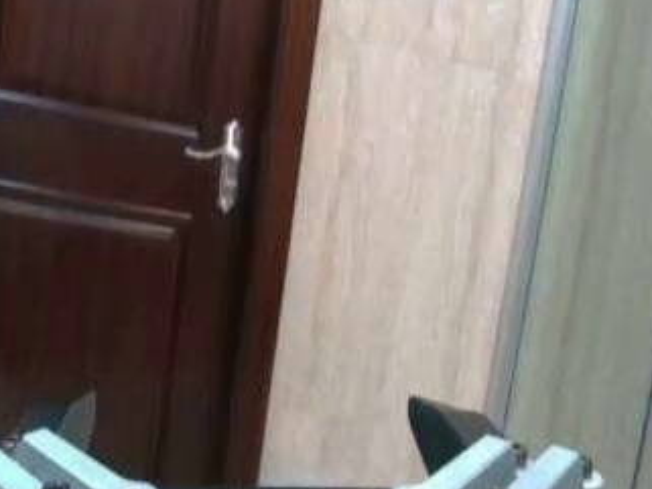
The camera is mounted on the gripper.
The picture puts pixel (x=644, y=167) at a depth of 4.1 feet.
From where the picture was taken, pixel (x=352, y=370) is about 4.7 feet away.
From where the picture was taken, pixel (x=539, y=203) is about 4.8 feet away.
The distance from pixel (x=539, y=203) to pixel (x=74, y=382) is 3.3 feet.
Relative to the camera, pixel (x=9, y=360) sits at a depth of 4.3 feet.
